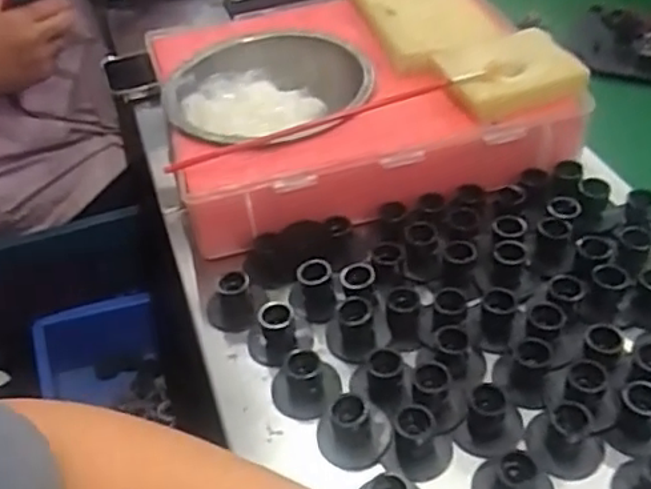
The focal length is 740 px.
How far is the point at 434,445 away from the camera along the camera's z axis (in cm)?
40.6

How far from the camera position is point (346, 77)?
62.1 cm

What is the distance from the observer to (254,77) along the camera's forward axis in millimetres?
630

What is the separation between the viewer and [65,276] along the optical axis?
2.700ft

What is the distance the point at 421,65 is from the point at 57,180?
1.483ft

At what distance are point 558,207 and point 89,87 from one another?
0.57m

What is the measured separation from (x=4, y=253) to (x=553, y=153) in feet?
1.88

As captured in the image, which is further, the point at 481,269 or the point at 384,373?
the point at 481,269

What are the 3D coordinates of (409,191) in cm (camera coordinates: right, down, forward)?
(6.0, -3.8, 53.5)

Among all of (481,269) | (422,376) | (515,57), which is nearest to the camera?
(422,376)

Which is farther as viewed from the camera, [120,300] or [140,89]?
[120,300]

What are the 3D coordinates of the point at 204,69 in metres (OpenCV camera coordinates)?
(-0.101, -0.145, 0.619)

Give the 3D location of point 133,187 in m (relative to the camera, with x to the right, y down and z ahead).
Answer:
(-0.214, -0.063, 0.825)

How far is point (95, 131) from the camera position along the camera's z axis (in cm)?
86.1

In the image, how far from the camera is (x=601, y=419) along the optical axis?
41.6 cm

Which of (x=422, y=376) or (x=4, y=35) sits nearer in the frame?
(x=422, y=376)

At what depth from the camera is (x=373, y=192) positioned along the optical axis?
0.53m

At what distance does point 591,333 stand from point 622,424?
54 mm

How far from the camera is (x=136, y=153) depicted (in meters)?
0.87

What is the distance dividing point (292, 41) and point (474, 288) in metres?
0.27

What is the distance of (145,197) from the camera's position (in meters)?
0.79

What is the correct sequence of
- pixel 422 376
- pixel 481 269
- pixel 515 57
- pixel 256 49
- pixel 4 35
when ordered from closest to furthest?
pixel 422 376, pixel 481 269, pixel 515 57, pixel 256 49, pixel 4 35

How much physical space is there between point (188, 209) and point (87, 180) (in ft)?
1.28
